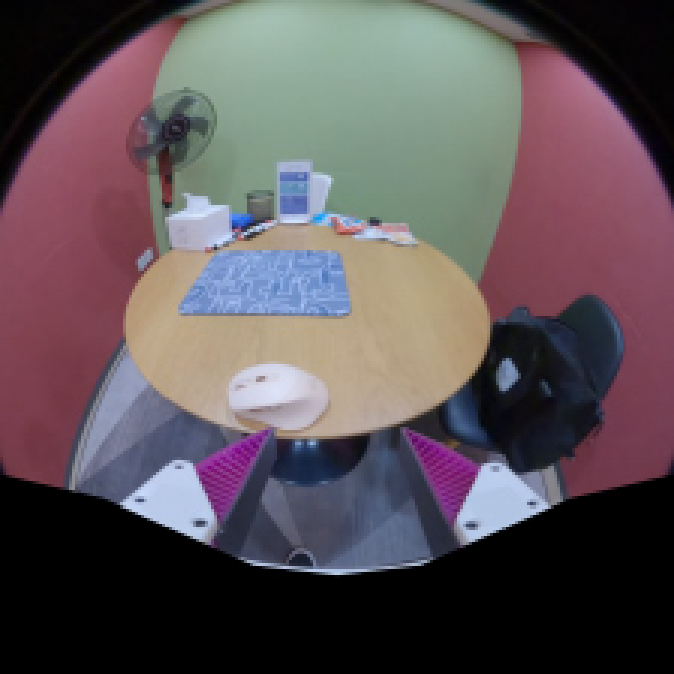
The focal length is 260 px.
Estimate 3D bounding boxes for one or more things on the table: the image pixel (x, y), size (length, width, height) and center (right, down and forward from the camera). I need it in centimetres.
1. white computer mouse: [278, 395]; [10.7, 5.9, 4.4]; [-6.4, 6.4, 27.3] cm

